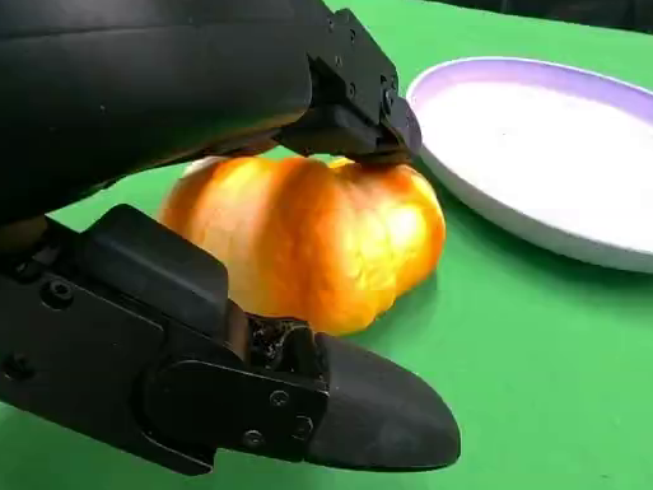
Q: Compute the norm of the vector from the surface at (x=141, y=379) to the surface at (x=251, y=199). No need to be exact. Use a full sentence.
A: The direct distance between the surface at (x=141, y=379) and the surface at (x=251, y=199) works out to 76 mm.
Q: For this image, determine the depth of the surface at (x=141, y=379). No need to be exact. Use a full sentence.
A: Measured from the camera, the surface at (x=141, y=379) is 79 mm away.
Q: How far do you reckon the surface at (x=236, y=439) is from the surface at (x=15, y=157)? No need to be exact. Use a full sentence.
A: The surface at (x=15, y=157) lies at a distance from the surface at (x=236, y=439) of about 55 mm.
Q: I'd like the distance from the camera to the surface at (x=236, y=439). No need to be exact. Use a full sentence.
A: The photo places the surface at (x=236, y=439) at a depth of 84 mm.
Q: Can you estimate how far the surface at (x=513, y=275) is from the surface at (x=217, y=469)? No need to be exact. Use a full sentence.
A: The distance separating the surface at (x=217, y=469) and the surface at (x=513, y=275) is roughly 141 mm.
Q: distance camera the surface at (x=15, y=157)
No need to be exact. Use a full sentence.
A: The depth of the surface at (x=15, y=157) is 57 mm.
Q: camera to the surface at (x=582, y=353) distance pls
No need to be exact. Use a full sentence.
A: In this image, the depth of the surface at (x=582, y=353) is roughly 184 mm.
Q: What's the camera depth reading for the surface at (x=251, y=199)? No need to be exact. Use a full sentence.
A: The distance between the camera and the surface at (x=251, y=199) comes out to 147 mm.
